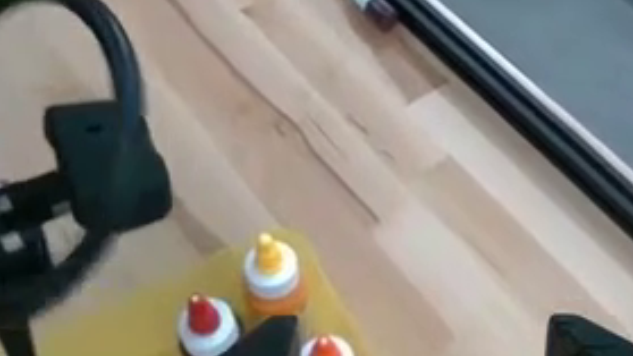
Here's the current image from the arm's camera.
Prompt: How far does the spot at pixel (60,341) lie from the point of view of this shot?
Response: 18.2 inches.

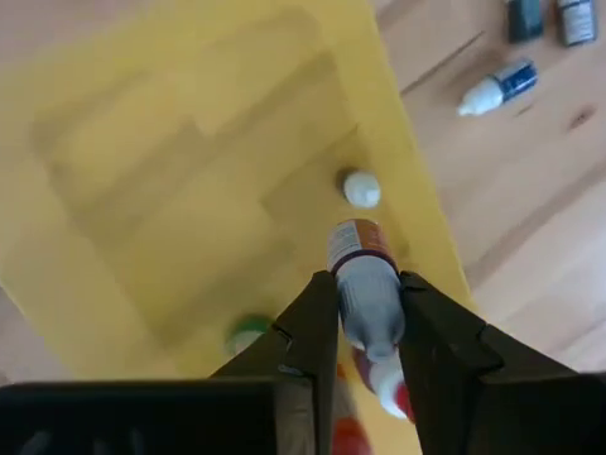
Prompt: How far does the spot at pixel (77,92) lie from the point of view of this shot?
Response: 8.7 inches.

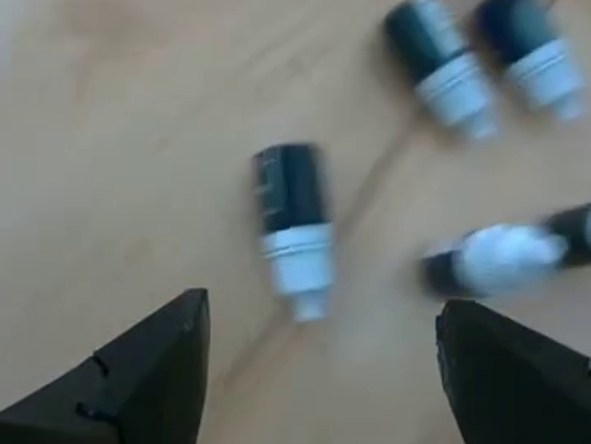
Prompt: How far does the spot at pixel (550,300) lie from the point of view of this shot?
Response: 6.8 inches.

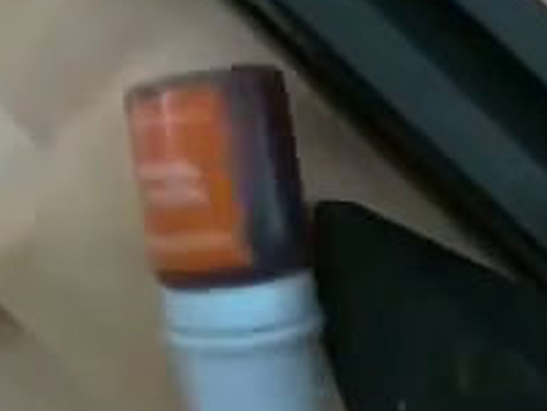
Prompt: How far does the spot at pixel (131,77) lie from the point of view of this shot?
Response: 4.4 inches.

